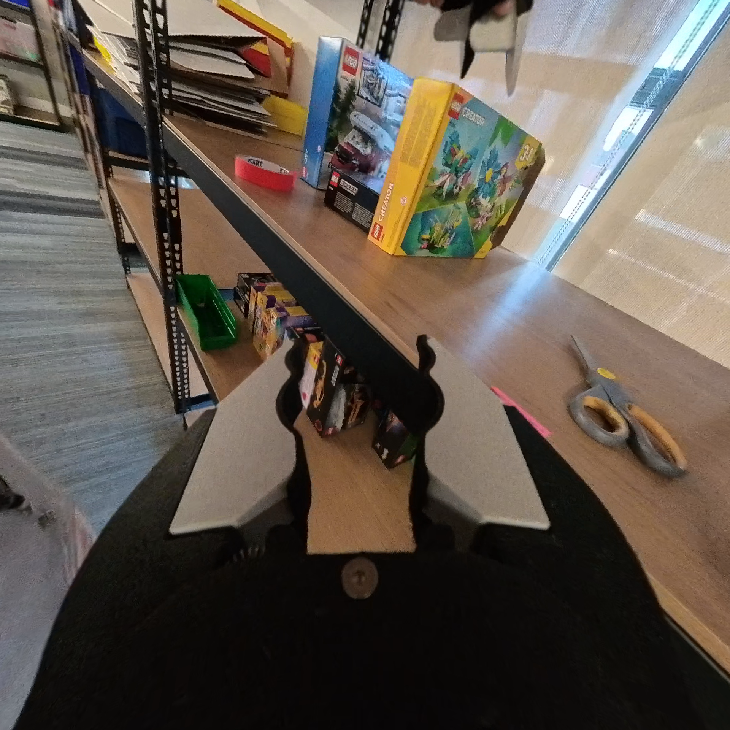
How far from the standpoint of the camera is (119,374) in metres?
1.540

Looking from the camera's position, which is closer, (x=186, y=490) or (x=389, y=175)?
(x=186, y=490)

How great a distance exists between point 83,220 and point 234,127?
2615mm

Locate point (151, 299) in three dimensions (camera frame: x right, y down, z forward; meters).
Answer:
(-1.344, -0.415, 1.924)

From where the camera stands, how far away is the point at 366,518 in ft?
2.200

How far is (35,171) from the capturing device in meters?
2.986

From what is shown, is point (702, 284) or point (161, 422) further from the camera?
point (161, 422)

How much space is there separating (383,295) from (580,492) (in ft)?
0.892

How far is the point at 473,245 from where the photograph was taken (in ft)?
1.796

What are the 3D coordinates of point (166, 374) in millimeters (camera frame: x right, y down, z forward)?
(-981, 48, 1513)

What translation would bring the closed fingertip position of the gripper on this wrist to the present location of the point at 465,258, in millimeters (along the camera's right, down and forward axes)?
(185, -181, 403)

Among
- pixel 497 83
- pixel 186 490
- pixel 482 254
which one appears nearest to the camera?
pixel 186 490

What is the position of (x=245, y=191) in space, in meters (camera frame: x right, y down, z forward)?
(-0.178, -0.259, 0.456)

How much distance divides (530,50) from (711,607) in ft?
3.110

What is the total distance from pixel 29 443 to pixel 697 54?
2107 millimetres

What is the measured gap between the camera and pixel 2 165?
2.868 meters

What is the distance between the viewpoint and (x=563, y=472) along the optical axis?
0.237ft

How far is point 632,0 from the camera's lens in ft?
1.727

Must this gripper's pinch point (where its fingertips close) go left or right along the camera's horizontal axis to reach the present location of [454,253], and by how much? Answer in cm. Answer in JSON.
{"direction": "right", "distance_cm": 15.6}

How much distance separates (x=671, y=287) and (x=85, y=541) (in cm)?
94.4

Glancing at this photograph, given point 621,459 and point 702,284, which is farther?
point 702,284

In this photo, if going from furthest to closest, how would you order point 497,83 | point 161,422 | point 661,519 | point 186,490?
point 161,422 → point 497,83 → point 661,519 → point 186,490

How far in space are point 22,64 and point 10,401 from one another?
5.415 metres

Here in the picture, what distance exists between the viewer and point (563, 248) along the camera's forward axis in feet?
2.210

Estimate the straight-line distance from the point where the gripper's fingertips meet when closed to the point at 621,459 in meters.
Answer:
0.216

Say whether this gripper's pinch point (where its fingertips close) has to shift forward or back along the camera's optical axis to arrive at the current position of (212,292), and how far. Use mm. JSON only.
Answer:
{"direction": "forward", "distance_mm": 864}

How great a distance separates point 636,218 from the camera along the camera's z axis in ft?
1.888
